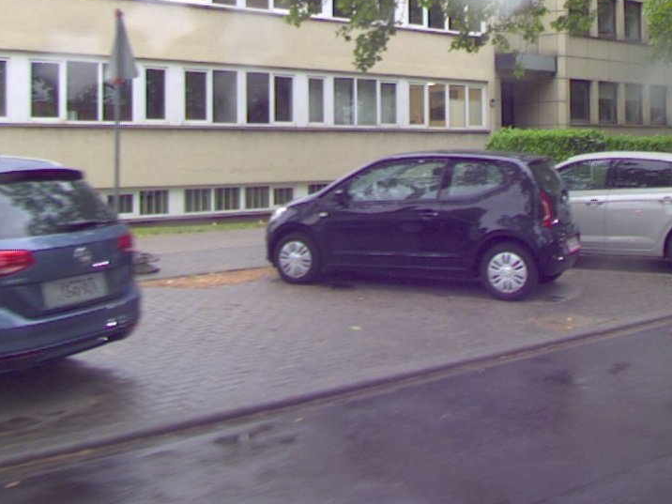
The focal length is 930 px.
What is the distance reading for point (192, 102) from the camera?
24.2 metres

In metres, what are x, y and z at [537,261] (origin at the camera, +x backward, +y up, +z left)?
(-9.33, -0.08, -1.99)

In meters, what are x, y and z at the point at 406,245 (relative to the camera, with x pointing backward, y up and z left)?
(-9.85, 0.07, -0.74)

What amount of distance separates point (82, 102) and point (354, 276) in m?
18.2

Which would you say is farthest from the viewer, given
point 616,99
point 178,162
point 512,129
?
point 616,99

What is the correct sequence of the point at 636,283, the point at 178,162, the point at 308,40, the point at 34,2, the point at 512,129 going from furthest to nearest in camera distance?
the point at 512,129, the point at 308,40, the point at 178,162, the point at 34,2, the point at 636,283

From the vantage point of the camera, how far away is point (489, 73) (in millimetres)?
28320

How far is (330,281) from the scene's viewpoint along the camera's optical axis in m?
10.6

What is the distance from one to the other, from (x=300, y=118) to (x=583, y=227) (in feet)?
48.2

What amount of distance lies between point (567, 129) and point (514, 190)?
53.2ft

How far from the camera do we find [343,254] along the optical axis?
404 inches

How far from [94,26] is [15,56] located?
1.88m

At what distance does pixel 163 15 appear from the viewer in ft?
68.4

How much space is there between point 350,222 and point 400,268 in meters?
0.73

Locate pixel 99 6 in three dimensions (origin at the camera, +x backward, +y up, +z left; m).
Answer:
(-19.83, 5.15, 5.15)

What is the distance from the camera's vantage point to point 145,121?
20891mm

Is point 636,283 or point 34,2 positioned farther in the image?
point 34,2

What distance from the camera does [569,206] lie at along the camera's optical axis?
9532mm

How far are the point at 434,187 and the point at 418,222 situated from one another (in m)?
0.42

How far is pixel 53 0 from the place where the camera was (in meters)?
19.1

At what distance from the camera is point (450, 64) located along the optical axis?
27155mm

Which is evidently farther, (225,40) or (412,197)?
(225,40)

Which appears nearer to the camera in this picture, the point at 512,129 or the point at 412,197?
the point at 412,197
